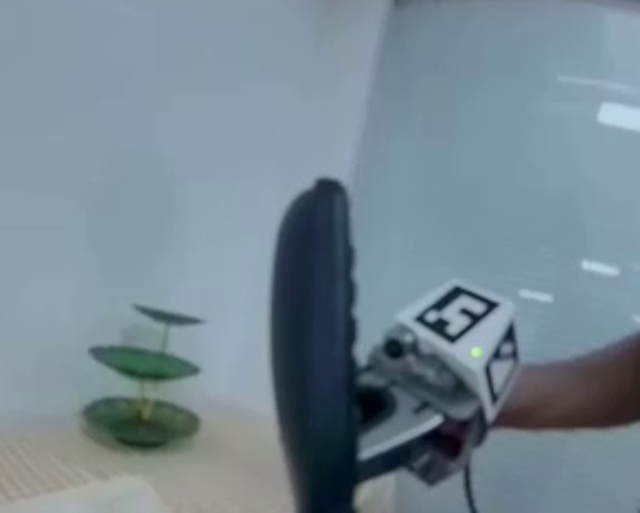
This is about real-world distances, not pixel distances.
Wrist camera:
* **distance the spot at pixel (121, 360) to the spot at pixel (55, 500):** 13.0 in.
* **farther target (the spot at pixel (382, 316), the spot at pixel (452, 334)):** The spot at pixel (382, 316).
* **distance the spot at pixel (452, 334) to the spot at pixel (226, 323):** 33.4 in.
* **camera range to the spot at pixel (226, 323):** 37.9 in.
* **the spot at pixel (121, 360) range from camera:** 19.8 in.
